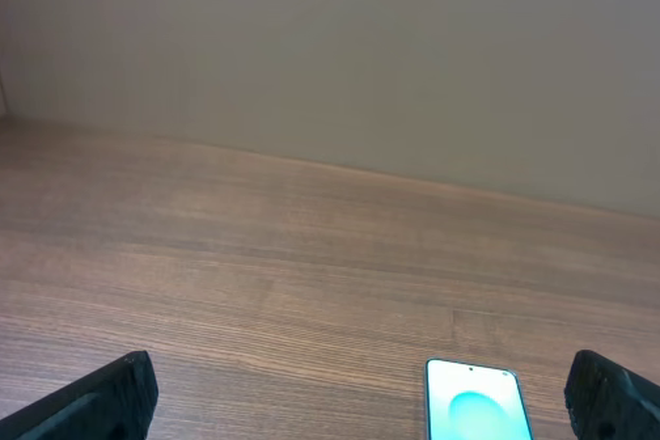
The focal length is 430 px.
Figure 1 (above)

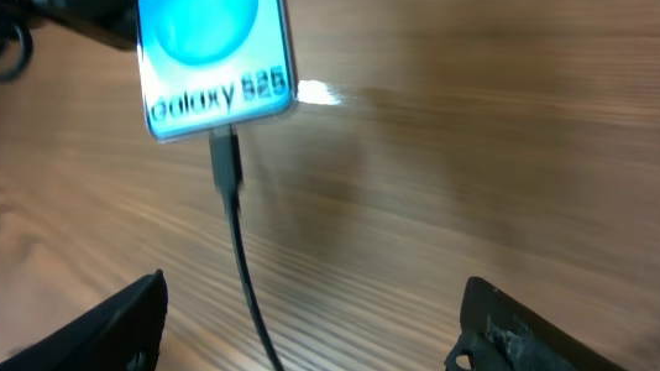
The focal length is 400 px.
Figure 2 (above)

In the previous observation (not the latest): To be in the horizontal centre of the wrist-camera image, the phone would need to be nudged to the left.
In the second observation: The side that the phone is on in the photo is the left.
